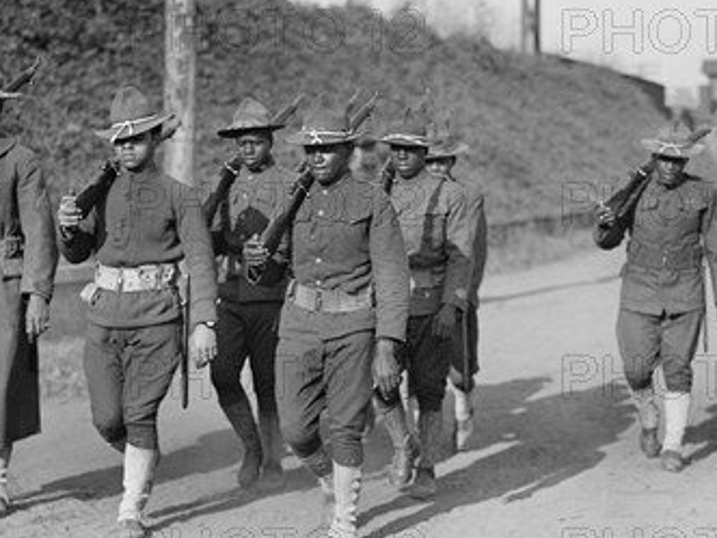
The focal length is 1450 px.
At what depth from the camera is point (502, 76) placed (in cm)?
3665

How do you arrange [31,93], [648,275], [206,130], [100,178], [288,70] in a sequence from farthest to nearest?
[288,70] > [206,130] > [31,93] > [648,275] > [100,178]

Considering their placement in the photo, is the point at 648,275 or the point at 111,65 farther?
the point at 111,65

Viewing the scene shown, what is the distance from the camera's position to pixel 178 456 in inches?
375

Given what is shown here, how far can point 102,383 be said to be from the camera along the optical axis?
24.6 feet

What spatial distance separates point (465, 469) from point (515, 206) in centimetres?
1948

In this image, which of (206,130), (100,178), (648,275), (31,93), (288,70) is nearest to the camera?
(100,178)

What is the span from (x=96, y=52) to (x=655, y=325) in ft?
35.6

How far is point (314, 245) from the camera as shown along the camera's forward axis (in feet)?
24.6

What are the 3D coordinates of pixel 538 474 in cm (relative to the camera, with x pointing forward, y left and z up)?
(924, -115, -131)

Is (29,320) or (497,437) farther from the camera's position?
(497,437)

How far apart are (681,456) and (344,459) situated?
306 cm

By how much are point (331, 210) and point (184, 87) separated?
5.66 m

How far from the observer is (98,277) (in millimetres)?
7569

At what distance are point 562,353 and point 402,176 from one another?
5.49 meters

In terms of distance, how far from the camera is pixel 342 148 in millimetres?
7484

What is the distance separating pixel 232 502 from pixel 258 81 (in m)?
15.7

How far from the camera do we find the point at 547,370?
1321 centimetres

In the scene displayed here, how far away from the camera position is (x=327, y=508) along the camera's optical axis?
8062mm

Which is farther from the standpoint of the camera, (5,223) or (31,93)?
(31,93)

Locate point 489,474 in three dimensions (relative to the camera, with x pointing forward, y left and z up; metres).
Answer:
(9.25, -0.84, -1.31)

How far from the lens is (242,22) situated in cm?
2401

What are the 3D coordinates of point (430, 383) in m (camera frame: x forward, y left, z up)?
(8.99, -0.45, -0.71)
